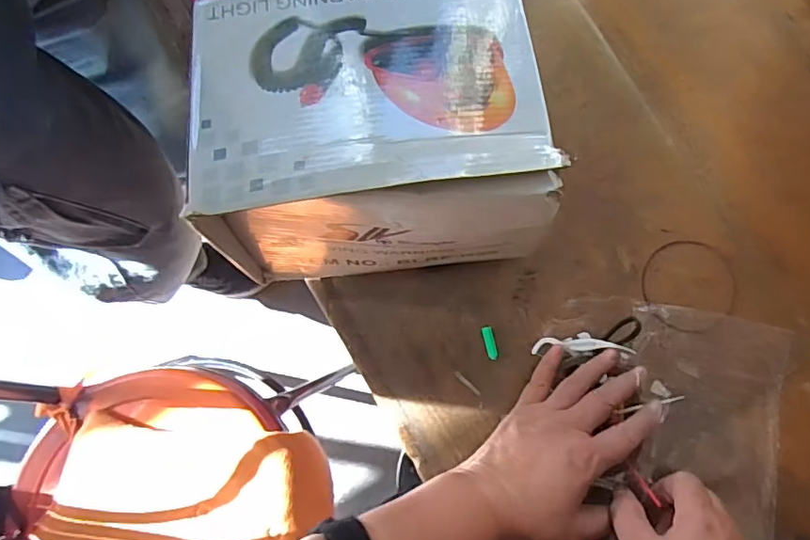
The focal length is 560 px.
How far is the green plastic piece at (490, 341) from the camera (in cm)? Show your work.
Opposite edges: (485, 326), (493, 361)
Actual span ≈ 2.8 cm
Apparent span = √((493 - 485)² + (361 - 326)²) = 36 px
Depth = focal length × actual span / apparent span = 560 × 2.8 / 36 = 43.6 cm
